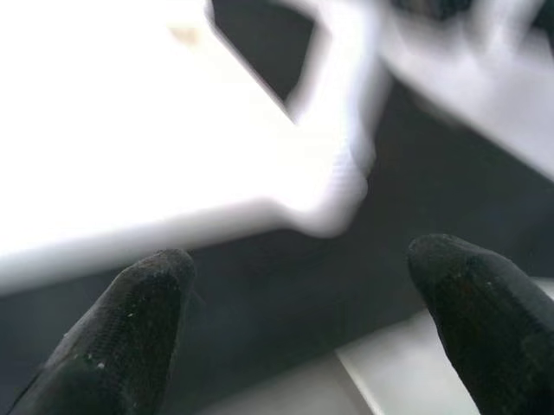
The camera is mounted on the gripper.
From the viewpoint of this photo, the point at 136,275 is 7.7 centimetres away.
The image puts the point at 486,309 at a depth of 6.9 centimetres.
From where the picture was taken, the point at 188,37 is about 36.5 centimetres away.
Measured from the camera, the point at 473,393 is 7.3 centimetres away.
The distance of the point at 534,323 from the point at 136,275 is about 7.6 centimetres.
distance from the point at 188,37 to the point at 486,309 is roughly 38.1 centimetres
